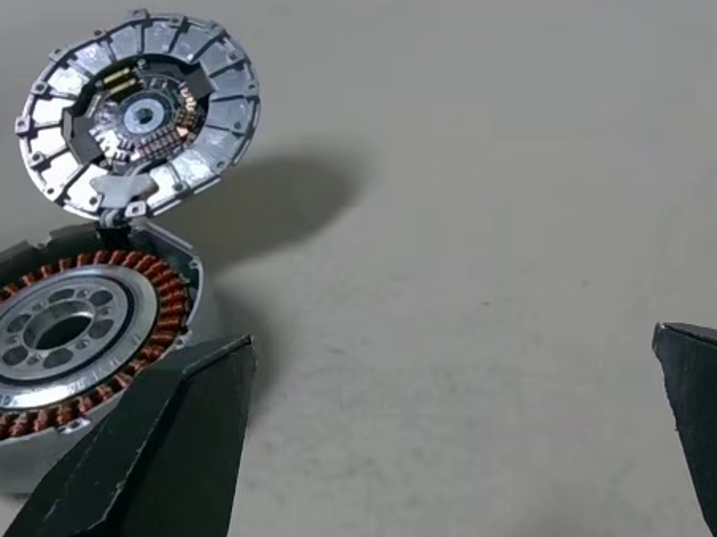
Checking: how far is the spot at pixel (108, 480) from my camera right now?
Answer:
6.3 centimeters
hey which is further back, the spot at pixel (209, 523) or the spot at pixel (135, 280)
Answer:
The spot at pixel (135, 280)
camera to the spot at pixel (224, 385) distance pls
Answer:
9.0 centimeters
